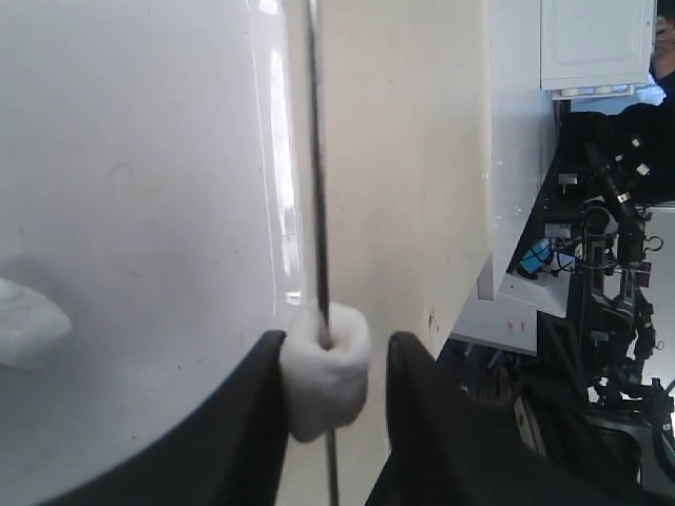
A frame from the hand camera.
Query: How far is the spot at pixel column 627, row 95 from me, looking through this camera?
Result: Somewhere near 137.6 cm.
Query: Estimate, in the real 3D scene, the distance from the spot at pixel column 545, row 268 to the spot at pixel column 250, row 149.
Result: Looks like 155.0 cm.
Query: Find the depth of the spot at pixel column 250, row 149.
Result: Close to 24.1 cm.
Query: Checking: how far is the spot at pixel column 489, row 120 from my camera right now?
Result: About 79.2 cm from the camera.
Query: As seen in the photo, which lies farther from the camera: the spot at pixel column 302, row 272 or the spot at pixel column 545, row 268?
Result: The spot at pixel column 545, row 268, by depth.
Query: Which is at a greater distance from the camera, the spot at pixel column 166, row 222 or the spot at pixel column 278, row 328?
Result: I'd go with the spot at pixel column 278, row 328.
